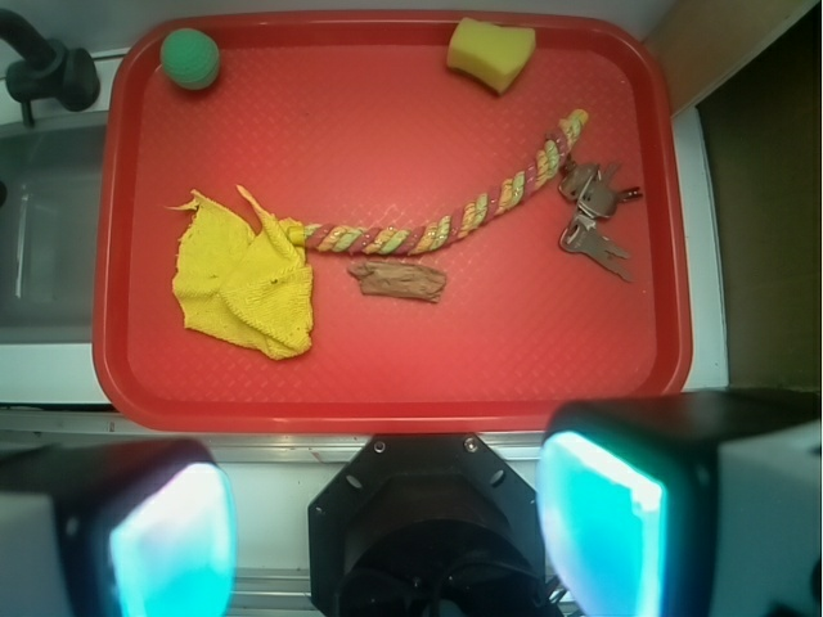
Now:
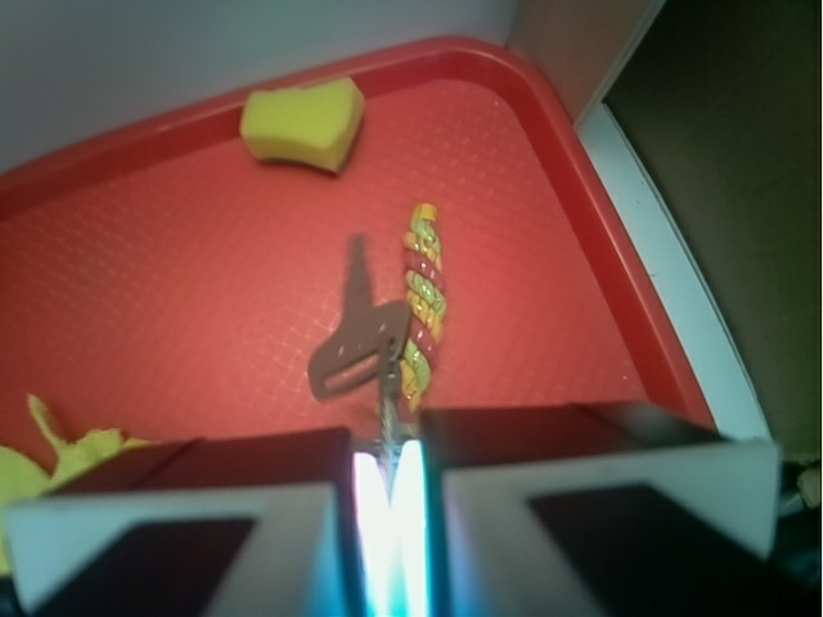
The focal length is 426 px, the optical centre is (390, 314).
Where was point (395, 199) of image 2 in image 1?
[533, 126]
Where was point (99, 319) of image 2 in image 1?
[309, 143]
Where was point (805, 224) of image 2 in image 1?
[794, 226]
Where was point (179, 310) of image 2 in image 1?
[367, 154]
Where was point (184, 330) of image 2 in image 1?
[368, 169]
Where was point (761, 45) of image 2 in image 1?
[805, 105]
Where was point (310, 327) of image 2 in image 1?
[453, 192]
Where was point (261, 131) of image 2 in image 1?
[464, 47]
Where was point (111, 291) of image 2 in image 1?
[322, 126]
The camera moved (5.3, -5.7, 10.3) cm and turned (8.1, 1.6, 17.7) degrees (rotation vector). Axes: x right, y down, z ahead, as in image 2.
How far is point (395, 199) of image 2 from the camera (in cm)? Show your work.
In image 1: (533, 126)
Lens distortion: small
Corrected for the turn = (533, 126) rotated by (-8.1, -1.6, -17.7) degrees = (462, 164)
Disparity in x = 462 - 395 = 67 px
Pixels from centre = 462 - 390 = 72 px
Depth = (focal length × move right - pixels from centre × move ahead) / disparity = (426 × 5.3 - 72 × 10.3) / 67 = (2257.8 - 741.6) / 67 = 1516.2 / 67 = 22.6 cm
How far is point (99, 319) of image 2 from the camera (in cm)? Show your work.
In image 1: (309, 143)
Lens distortion: too large to triangulate
Estimated depth ≈ 20.7 cm
